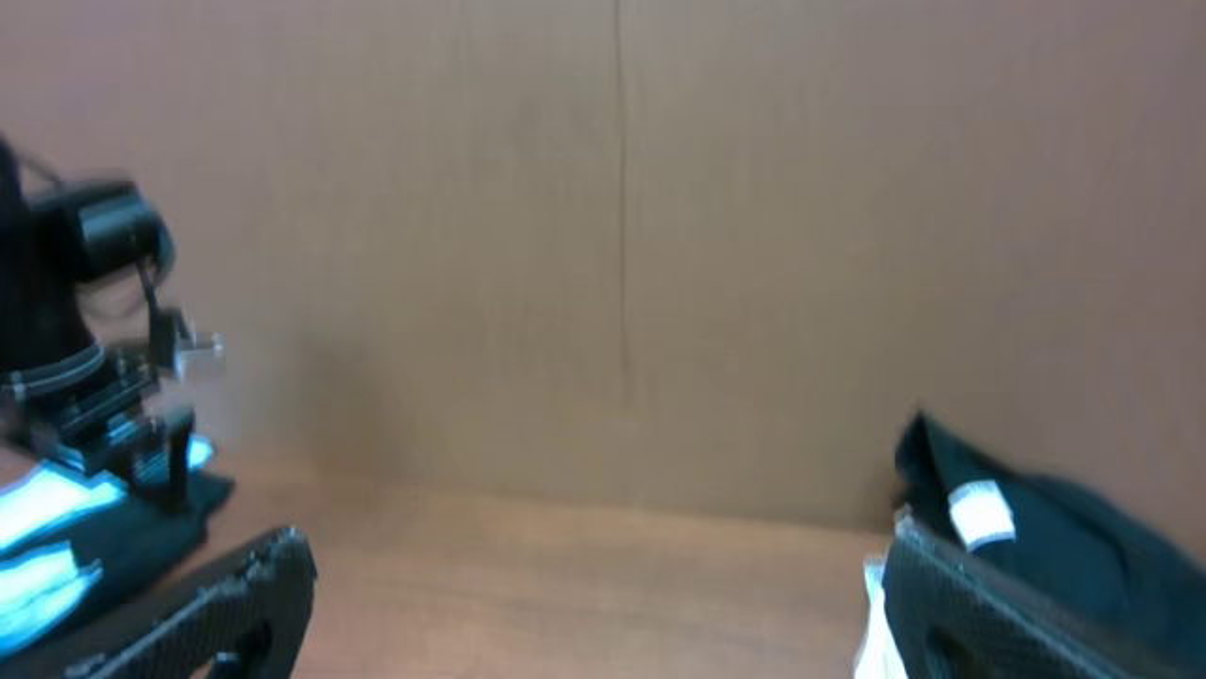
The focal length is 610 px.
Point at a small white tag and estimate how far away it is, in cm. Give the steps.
Pixel: (982, 515)
Endpoints: (972, 484), (988, 542)
Apparent size = sqrt((988 - 972)**2 + (542 - 484)**2) = 60 px
Real size ~ 3.8 cm
Distance from the camera = focal length * real size / apparent size = 610 * 3.8 / 60 = 38.6 cm
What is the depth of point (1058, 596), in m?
0.35
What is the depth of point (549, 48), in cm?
51.5
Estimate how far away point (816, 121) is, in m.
0.49
